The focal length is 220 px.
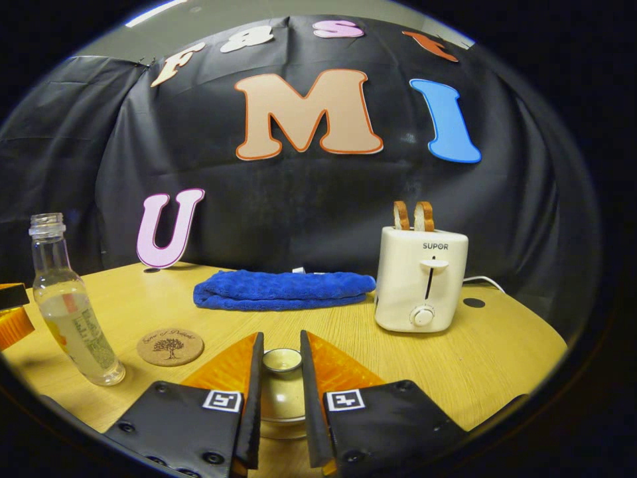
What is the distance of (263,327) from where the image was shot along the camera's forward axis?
29.9 centimetres

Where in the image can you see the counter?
(490, 358)

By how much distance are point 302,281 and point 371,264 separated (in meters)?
0.226

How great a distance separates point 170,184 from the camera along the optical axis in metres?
0.605

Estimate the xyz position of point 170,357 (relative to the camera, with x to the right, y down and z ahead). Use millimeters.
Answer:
(-170, 164, 172)

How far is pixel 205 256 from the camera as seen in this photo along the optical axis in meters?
0.647

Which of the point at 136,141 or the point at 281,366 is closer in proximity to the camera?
the point at 281,366

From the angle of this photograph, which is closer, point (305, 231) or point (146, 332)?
point (146, 332)

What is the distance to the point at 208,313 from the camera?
0.324 m

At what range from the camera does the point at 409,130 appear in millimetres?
464

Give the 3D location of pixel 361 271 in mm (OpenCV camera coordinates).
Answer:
(122, 101, 583)

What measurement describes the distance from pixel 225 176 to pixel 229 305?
1.449 ft

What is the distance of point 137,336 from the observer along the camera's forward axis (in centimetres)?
19.6

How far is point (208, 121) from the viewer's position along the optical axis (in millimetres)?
542

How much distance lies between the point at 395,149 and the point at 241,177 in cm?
43.8

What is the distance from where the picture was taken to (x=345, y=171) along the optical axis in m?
0.522

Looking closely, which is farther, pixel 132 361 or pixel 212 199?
pixel 212 199

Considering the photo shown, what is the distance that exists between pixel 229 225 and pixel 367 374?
617 mm
